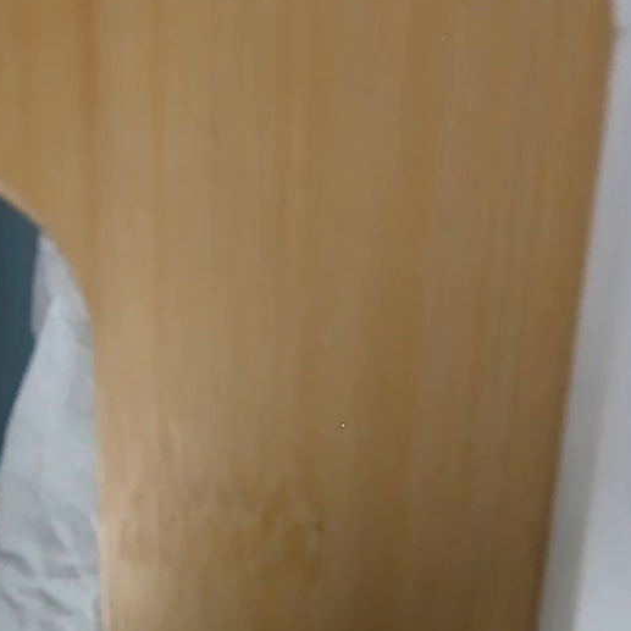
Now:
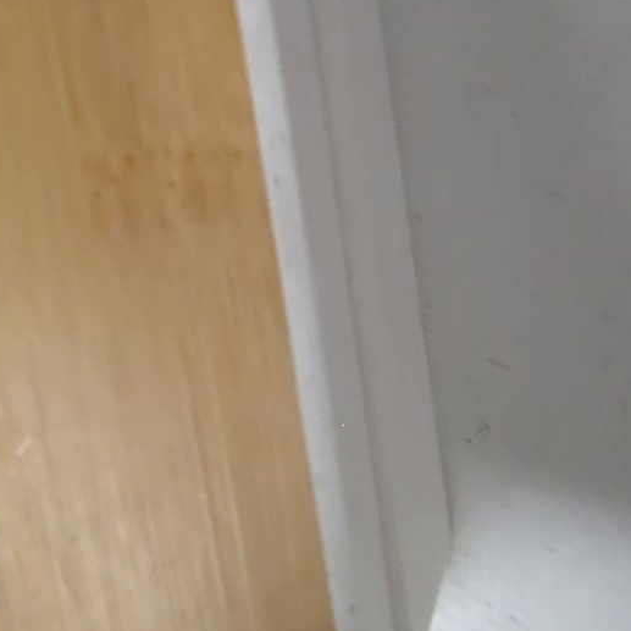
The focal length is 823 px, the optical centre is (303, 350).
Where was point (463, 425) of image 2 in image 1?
hidden
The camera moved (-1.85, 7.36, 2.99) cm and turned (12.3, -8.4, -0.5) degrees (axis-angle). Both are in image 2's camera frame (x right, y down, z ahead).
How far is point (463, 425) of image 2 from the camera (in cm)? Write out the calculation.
Match in image 1: hidden, so can't triangulate
Estimated depth ≈ 16.3 cm
